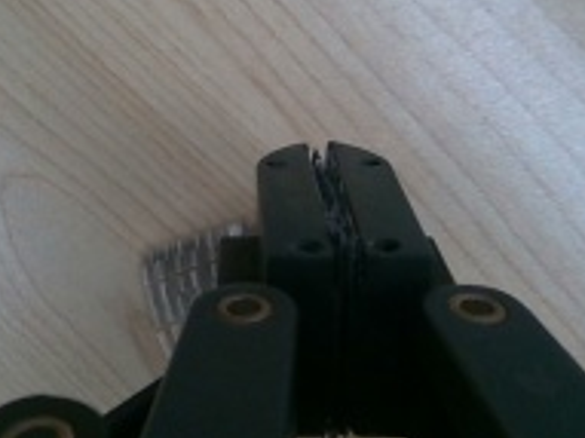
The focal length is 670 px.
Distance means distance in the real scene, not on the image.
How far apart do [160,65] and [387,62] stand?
49mm

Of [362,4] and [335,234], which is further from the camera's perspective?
[362,4]

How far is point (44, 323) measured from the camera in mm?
152

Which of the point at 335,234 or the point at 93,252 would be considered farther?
the point at 93,252

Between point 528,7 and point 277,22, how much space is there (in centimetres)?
5.3

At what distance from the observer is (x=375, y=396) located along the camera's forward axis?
0.085 m

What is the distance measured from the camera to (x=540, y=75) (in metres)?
0.139

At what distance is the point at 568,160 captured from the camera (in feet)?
0.462

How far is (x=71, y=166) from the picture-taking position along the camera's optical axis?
0.485 ft

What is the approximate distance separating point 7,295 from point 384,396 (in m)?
0.102

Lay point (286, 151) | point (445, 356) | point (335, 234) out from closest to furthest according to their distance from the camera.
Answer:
point (445, 356)
point (335, 234)
point (286, 151)

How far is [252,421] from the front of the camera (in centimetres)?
5.8

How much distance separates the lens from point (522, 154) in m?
0.141

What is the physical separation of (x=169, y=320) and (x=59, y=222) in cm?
3.3

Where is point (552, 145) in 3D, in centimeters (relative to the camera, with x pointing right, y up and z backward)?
(5.4, 1.6, -14.1)

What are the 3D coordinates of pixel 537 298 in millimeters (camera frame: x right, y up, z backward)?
(51, -16, -145)

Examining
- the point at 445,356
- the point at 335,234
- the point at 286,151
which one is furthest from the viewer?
the point at 286,151

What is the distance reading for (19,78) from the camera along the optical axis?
146 millimetres

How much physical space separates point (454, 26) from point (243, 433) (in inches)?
4.27

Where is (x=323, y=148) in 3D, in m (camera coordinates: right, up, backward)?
(0.006, 0.015, -0.144)

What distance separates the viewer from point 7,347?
15.4 centimetres

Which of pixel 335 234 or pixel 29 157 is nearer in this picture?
pixel 335 234

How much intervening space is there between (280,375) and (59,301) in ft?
0.335
